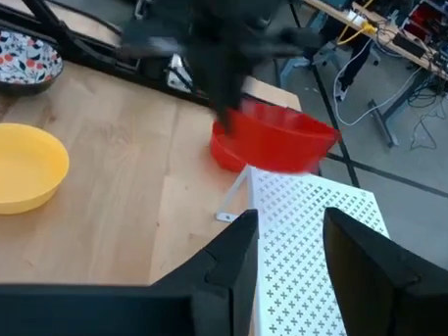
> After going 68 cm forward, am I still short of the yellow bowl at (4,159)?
nope
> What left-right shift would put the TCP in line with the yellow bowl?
The lateral offset of the yellow bowl from the gripper fingertips is 33.5 cm to the left.
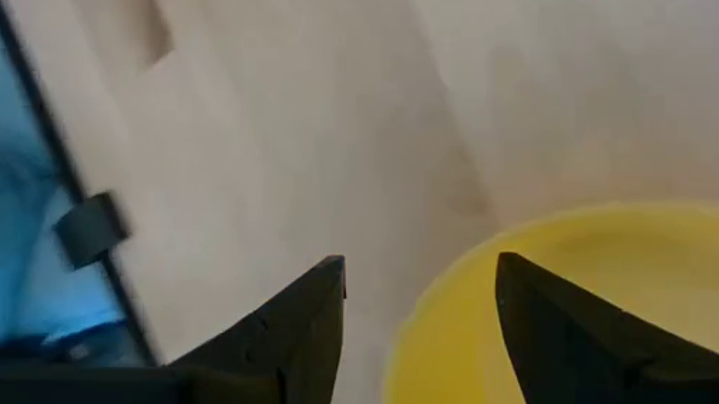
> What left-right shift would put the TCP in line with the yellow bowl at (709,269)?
The lateral offset of the yellow bowl from the gripper fingertips is 7.5 cm to the right.
